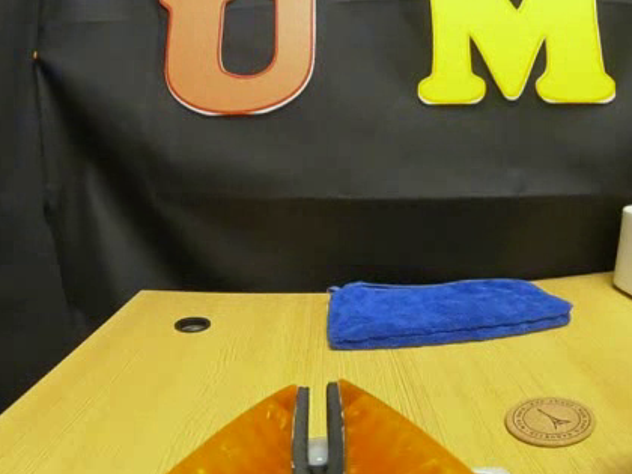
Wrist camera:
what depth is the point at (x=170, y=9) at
approx. 75.2 cm
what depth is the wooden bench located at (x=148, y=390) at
approx. 48.8 cm
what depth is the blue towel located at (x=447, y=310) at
approx. 63.0 cm
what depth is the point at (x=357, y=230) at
approx. 76.8 cm
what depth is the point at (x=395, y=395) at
approx. 48.8 cm
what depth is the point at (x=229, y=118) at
approx. 76.3 cm
